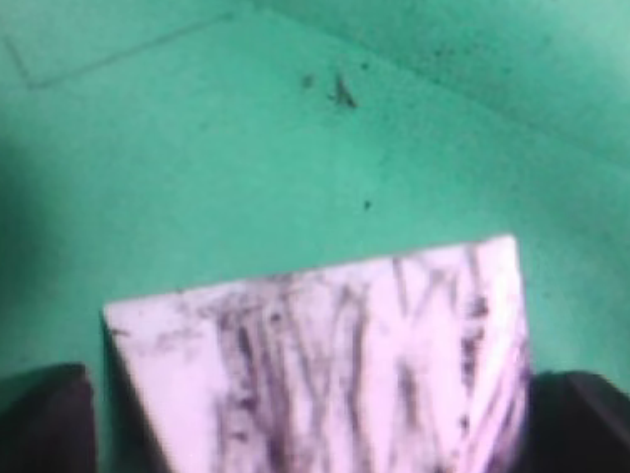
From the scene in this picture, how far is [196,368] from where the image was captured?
0.109 m

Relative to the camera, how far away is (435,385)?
0.363ft

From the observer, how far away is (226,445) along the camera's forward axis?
0.343ft

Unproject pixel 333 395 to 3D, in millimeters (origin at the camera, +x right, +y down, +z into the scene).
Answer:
(2, 21, 109)

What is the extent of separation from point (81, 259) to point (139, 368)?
0.067ft

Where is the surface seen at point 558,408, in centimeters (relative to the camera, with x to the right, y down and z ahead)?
(3.4, 2.4, 11.6)

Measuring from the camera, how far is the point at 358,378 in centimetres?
11.0

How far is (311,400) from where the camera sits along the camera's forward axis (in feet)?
0.356

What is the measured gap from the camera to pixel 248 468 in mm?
104

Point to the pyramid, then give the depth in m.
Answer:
(326,415), 0.108 m

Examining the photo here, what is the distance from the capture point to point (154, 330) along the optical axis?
0.112m

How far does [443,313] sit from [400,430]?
0.056 feet

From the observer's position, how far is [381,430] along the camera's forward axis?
0.355ft
